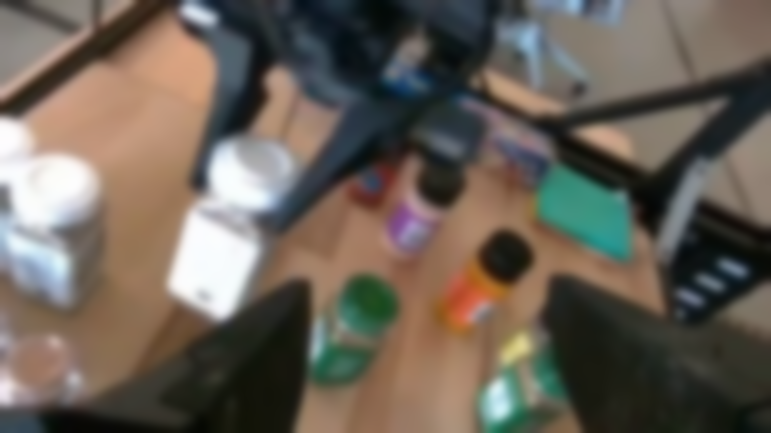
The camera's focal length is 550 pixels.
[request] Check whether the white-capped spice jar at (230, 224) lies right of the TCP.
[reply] no
